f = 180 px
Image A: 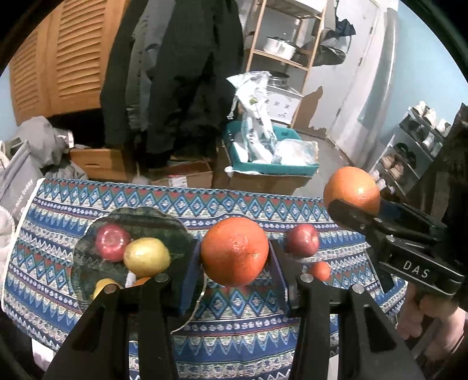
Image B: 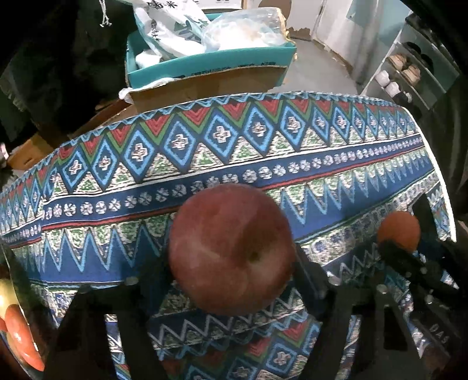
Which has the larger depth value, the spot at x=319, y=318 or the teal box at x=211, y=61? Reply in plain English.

I think the teal box at x=211, y=61.

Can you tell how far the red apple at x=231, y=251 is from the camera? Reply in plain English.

Estimated at 0.071 metres.

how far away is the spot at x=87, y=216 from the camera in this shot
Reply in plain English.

Somewhere near 0.110 metres.

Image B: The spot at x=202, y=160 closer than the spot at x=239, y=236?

No.

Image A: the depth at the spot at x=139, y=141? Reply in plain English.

Roughly 0.582 metres.

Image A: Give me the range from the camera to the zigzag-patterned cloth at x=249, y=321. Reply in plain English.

It's 0.232 metres away.

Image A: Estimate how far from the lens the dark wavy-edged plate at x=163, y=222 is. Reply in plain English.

Roughly 0.330 metres.

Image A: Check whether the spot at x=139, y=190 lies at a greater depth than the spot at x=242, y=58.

No.

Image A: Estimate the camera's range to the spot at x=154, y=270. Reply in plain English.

Depth: 0.238 metres.

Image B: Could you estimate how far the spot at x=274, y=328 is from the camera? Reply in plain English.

0.114 metres from the camera.

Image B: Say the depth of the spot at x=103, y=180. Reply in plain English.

Roughly 0.126 metres.

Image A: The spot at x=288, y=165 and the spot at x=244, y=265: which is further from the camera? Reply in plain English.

The spot at x=288, y=165, I'd say.

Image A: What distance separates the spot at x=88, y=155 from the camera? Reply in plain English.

That's 0.632 metres.

